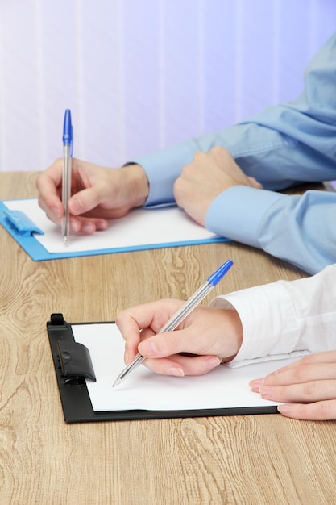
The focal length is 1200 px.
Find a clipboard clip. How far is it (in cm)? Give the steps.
Position in the image: (72, 356)
Endpoints: (53, 314), (83, 381)
Size in the image = √((83 - 53)² + (381 - 314)²) = 73 px
Physical size ≈ 6.5 cm
Distance = focal length × physical size / size in the image = 1200 × 6.5 / 73 = 106.8 cm
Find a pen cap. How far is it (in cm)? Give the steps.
Position in the image: (68, 129)
Endpoints: (67, 144), (68, 109)
Size in the image = √((68 - 67)² + (144 - 109)²) = 35 px
Physical size ≈ 4.2 cm
Distance = focal length × physical size / size in the image = 1200 × 4.2 / 35 = 144.0 cm
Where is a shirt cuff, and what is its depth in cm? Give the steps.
Position in the image: (263, 321)
Endpoints: (244, 290), (285, 356)
Size in the image = √((285 - 244)² + (356 - 290)²) = 78 px
Physical size ≈ 7.2 cm
Distance = focal length × physical size / size in the image = 1200 × 7.2 / 78 = 110.8 cm
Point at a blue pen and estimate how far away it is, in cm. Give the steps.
Position in the image: (67, 172)
Endpoints: (65, 244), (68, 109)
Size in the image = √((68 - 65)² + (244 - 109)²) = 135 px
Physical size ≈ 16.1 cm
Distance = focal length × physical size / size in the image = 1200 × 16.1 / 135 = 143.1 cm
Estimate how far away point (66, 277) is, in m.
1.279
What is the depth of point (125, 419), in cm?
97.6
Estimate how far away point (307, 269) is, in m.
1.313
